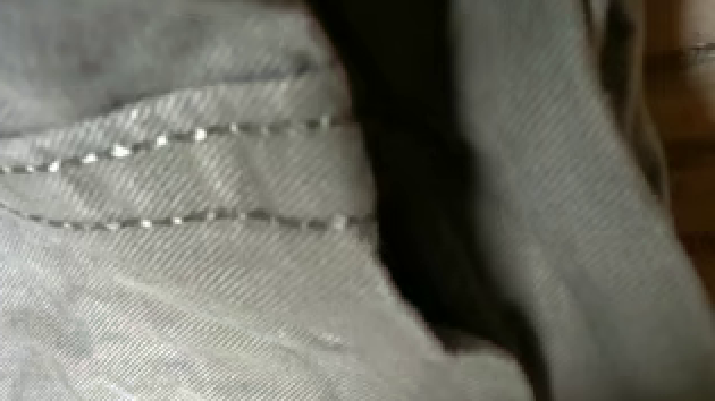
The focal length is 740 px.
How far is the spot at pixel x=484, y=390 from where the picture was taken in m?

0.08 m or so.

How far into the scene is the spot at pixel x=534, y=180, counting from the camera in m?

0.07 m.

Please estimate how far the spot at pixel x=484, y=390 lies from the spot at pixel x=702, y=57. Use m.

Looks like 0.04 m.

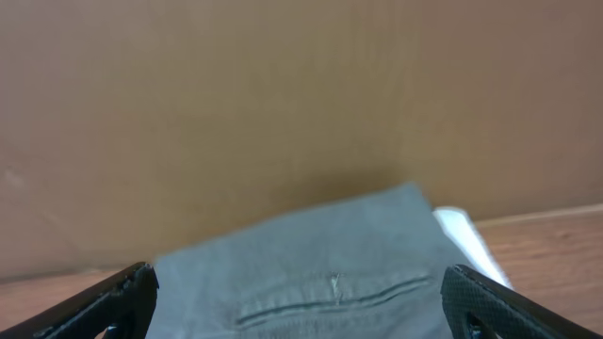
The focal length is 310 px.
How far is the spot at pixel x=44, y=307 from where the picture was taken in m?

0.34 m or so.

How far into the scene is the spot at pixel x=327, y=319, counting from the camera in m?

0.22 m.

Please estimate how far the spot at pixel x=539, y=239 lies from the spot at pixel x=44, y=307. Use m.

Looks like 0.56 m.

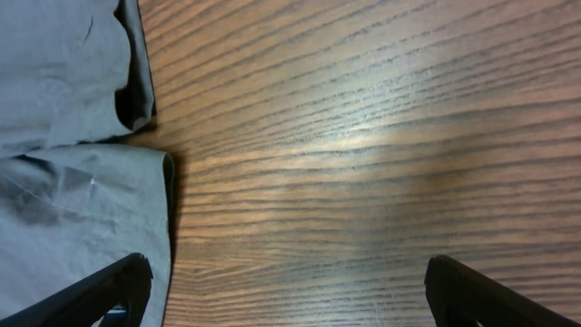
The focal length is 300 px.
How far is the spot at pixel x=73, y=44 from where the picture was taken in m?

0.22 m or so.

How far into the scene is the spot at pixel x=54, y=77, counting from the camera in m?

0.23 m.

Please estimate how far the spot at pixel x=349, y=183 lies from the spot at pixel x=42, y=94. Use m.

Looks like 0.26 m.

